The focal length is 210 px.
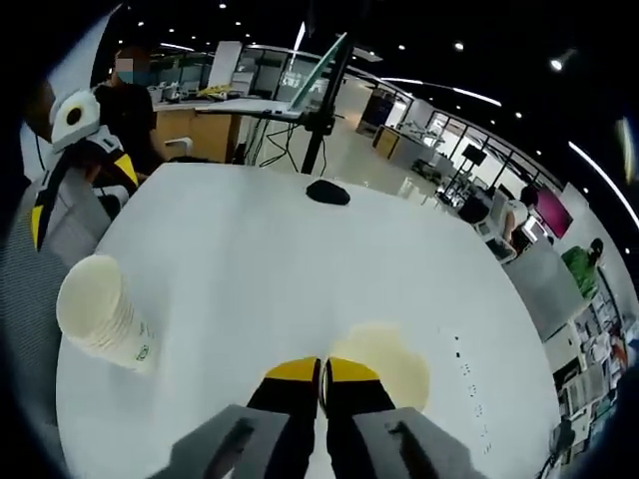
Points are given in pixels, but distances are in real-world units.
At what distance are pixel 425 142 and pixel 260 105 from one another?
5.269 metres

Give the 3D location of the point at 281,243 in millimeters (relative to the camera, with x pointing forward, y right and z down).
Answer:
(327, -61, -22)

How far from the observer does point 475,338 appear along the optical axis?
1.031ft

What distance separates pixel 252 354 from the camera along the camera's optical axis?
0.650 feet

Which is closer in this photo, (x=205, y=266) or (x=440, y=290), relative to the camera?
(x=205, y=266)

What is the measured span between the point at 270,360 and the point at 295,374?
0.422ft

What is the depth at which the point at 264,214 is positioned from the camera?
14.41 inches

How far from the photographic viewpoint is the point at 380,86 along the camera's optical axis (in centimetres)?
419.2

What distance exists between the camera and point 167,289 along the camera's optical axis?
0.208m

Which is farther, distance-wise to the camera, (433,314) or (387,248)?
(387,248)

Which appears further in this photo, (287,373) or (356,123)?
(356,123)

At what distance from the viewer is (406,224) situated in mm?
527

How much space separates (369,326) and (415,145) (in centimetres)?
501.5

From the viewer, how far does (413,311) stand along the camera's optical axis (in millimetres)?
314

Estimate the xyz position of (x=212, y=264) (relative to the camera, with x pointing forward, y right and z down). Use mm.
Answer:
(257, -144, 9)

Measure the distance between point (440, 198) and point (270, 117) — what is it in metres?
4.615

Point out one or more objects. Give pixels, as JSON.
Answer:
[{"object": "single cup", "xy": [103, 311]}]

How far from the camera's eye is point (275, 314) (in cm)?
24.0
